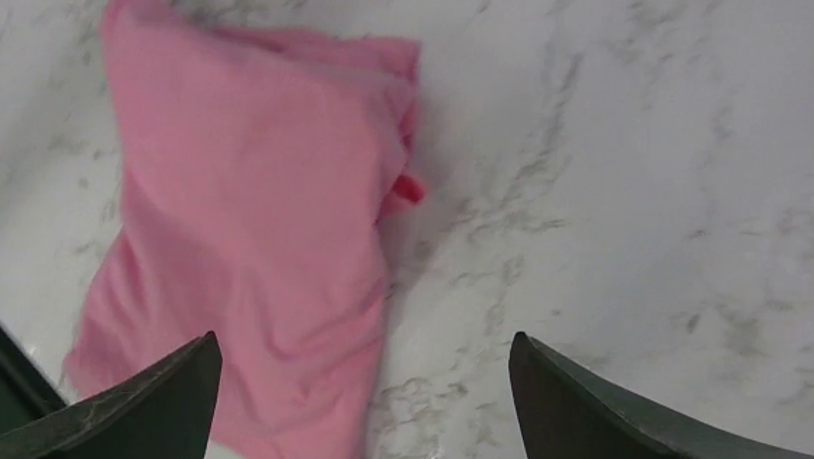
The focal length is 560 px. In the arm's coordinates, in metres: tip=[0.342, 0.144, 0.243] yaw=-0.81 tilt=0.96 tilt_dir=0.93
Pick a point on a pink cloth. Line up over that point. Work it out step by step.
Pink cloth: pixel (266, 139)
Where the gripper would land: (448, 330)
Offset right in the image: about -0.106 m
Offset up in the image: about 0.121 m
Image right, in the arm's axes = (cos(yaw), sin(yaw)) = (cos(-0.81), sin(-0.81)) = (0.689, -0.724)
Image up, in the arm's axes = (-sin(yaw), cos(yaw)) = (0.724, 0.689)
Move = offset right * image right + offset up * image up = -0.106 * (0.689, -0.724) + 0.121 * (0.724, 0.689) = (0.015, 0.160) m
New position = tip + move = (0.342, 0.144) + (0.015, 0.160) = (0.357, 0.304) m
Length of the move = sqrt(0.015^2 + 0.160^2) = 0.161 m
Lined up to begin with (within 0.02 m)? 0.161 >= 0.02, so no
